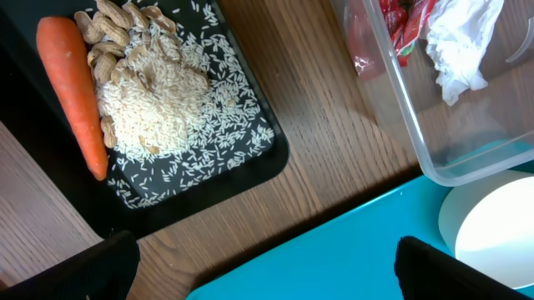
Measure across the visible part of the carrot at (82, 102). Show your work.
True span ~ 12.3 cm
Edges: (49, 17), (107, 165)
Span in pixels = sqrt((107 - 49)**2 + (165 - 17)**2) = 159 px
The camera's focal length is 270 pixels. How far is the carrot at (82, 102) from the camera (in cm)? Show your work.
Depth = focal length * true span / span in pixels = 270 * 12.3 / 159 = 20.9 cm
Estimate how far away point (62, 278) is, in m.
0.062
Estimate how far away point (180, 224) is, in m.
0.285
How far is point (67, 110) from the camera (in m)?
0.217
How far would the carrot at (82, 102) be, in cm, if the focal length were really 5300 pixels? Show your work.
Depth = focal length * true span / span in pixels = 5300 * 12.3 / 159 = 410.0 cm
